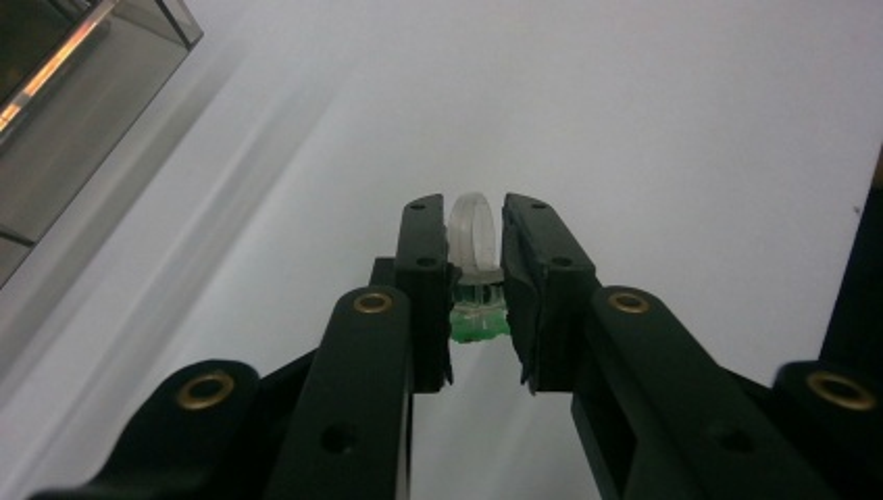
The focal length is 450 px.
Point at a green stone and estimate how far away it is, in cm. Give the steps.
Position in the image: (477, 298)
Opposite edges: (476, 192), (480, 340)
Span in pixels = sqrt((480 - 476)**2 + (340 - 192)**2) = 148 px
True span ~ 3.4 cm
Distance = focal length * true span / span in pixels = 450 * 3.4 / 148 = 10.3 cm
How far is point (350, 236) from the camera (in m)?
0.151
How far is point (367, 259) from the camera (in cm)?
14.8
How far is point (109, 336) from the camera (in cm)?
14.2
